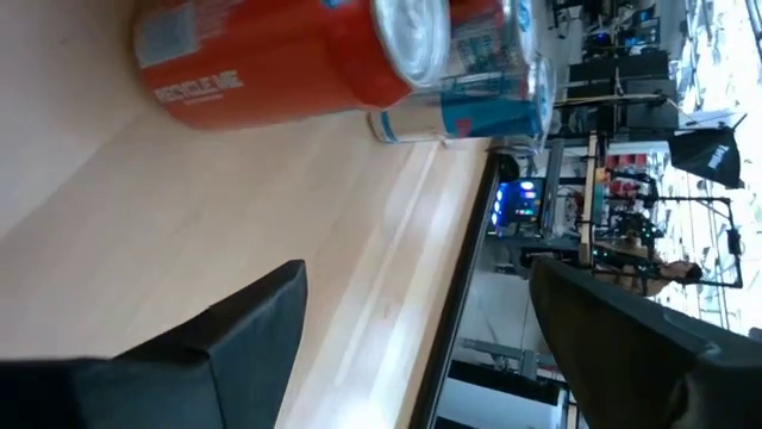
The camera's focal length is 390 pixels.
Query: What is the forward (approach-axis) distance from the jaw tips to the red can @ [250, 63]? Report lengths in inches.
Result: 1.9 inches
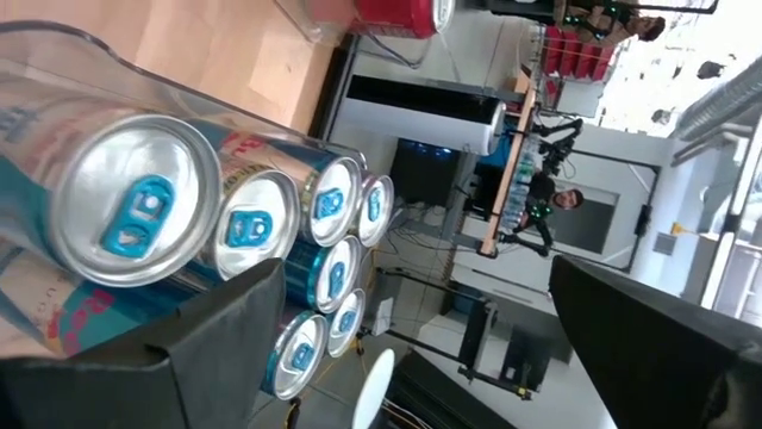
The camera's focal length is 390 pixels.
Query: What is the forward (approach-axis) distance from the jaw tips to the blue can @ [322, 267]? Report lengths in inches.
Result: 4.2 inches
